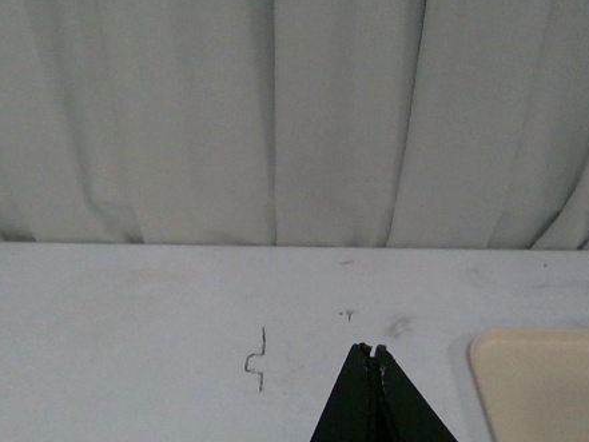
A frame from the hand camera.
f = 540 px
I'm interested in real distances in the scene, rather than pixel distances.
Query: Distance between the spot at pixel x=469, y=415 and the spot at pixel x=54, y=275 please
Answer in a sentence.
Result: The spot at pixel x=54, y=275 lies at a distance from the spot at pixel x=469, y=415 of about 16.2 in.
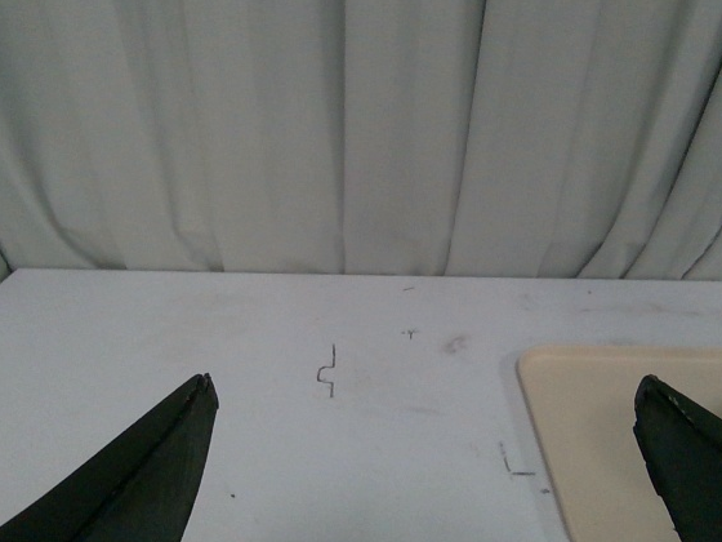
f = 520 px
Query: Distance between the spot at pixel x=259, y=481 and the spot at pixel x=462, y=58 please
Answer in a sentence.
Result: The spot at pixel x=462, y=58 lies at a distance from the spot at pixel x=259, y=481 of about 15.0 in.
